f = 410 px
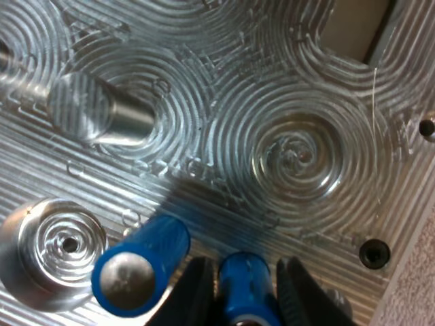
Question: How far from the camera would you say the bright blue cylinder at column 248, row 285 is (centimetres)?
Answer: 10.5cm

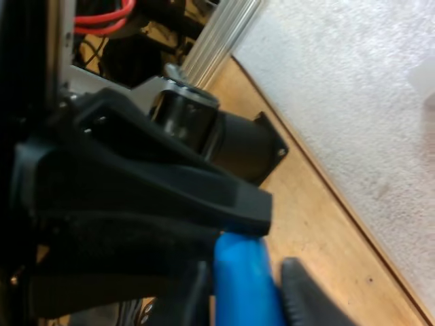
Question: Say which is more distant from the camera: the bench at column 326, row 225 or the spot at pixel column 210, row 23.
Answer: the spot at pixel column 210, row 23

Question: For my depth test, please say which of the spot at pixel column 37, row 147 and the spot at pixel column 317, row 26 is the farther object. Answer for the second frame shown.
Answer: the spot at pixel column 317, row 26

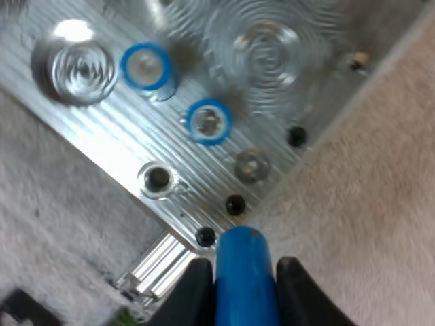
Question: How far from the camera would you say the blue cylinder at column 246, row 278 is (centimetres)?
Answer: 9.4cm

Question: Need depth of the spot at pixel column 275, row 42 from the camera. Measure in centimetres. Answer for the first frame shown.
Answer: 14.2cm

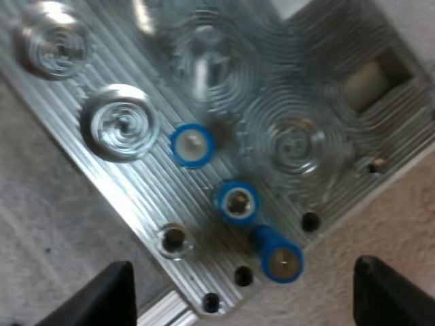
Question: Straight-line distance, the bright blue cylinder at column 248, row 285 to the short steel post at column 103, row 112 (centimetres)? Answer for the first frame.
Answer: 5.6cm

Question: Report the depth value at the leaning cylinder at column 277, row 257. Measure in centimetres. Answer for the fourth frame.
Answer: 19.5cm

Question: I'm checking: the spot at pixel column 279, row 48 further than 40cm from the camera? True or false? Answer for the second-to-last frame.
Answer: false

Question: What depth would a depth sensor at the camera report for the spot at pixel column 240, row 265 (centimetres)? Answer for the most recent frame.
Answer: 22.1cm

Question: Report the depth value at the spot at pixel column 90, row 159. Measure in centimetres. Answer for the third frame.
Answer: 20.2cm

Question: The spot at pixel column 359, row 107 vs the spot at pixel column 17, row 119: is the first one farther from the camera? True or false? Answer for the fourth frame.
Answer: false

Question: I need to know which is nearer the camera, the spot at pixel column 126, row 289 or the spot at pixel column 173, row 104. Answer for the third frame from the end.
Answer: the spot at pixel column 126, row 289

